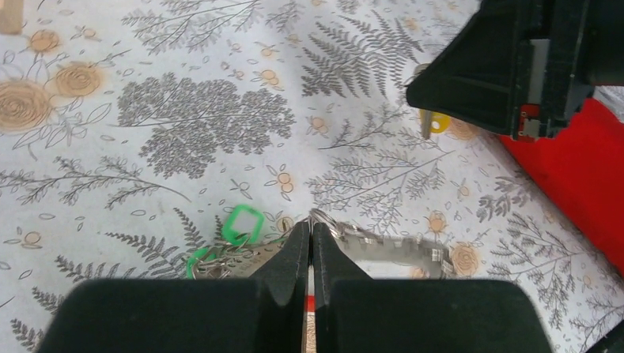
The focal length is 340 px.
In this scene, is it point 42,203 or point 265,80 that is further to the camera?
point 265,80

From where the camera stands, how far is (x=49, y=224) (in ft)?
0.691

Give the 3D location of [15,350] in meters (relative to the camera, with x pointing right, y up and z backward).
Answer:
(-0.161, -0.095, -0.185)

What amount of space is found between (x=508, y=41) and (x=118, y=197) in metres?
0.248

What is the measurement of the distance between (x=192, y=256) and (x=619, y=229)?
14.43 inches

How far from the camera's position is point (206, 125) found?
26.3 cm

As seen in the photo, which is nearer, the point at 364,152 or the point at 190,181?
the point at 190,181

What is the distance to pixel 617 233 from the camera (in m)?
0.299

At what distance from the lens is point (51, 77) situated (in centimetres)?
24.4

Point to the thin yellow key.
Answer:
(436, 122)

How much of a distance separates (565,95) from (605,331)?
286 millimetres

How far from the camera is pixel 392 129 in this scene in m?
0.313

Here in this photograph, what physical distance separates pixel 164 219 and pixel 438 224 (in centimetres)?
21.7

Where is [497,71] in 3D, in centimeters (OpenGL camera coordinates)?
(9.8, 5.6, -17.7)

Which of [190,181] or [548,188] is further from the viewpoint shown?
[548,188]

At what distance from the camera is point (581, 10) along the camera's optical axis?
12.4 cm

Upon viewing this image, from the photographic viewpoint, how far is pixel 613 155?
1.022ft

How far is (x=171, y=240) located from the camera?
22.7cm
